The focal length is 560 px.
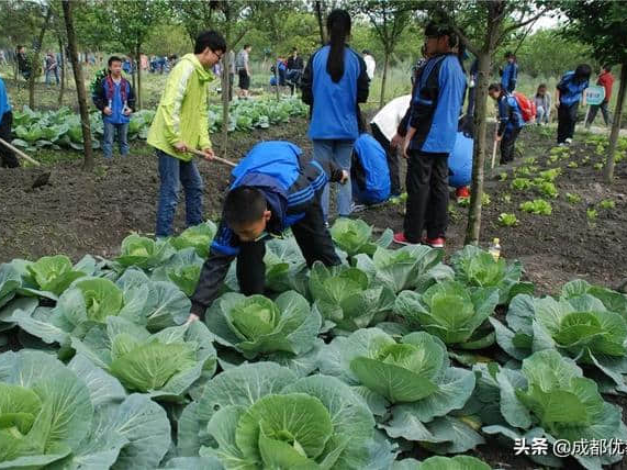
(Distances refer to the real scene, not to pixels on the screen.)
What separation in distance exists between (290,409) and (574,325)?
4.98ft

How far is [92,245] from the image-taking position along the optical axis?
525 centimetres

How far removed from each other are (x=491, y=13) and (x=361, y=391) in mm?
2648

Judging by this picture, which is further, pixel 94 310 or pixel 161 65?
pixel 161 65

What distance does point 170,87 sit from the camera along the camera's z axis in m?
4.50

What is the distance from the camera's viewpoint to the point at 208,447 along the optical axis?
5.83 ft

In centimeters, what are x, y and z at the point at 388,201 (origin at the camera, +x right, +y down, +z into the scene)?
(82, -37, 617)

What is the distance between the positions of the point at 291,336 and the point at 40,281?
137 centimetres

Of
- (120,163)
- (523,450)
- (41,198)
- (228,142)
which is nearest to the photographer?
(523,450)

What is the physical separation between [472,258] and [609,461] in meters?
1.41

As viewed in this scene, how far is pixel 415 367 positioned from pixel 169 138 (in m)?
3.06

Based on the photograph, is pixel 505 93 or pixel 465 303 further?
pixel 505 93

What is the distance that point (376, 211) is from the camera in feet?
19.5

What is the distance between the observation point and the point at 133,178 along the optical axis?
7.00 meters

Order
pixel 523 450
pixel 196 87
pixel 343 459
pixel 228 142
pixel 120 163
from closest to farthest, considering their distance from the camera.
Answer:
pixel 343 459 → pixel 523 450 → pixel 196 87 → pixel 120 163 → pixel 228 142

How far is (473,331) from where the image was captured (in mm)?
2787

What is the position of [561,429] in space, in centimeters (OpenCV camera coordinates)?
(96, 75, 219)

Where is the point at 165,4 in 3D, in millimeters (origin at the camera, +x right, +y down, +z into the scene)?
(-2619, -4064, 9924)

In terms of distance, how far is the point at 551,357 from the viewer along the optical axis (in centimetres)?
231

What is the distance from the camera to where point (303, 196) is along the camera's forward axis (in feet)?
9.18

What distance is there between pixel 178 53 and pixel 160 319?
120 ft

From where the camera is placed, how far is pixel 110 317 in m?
2.27

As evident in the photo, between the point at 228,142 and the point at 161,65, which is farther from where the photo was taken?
the point at 161,65
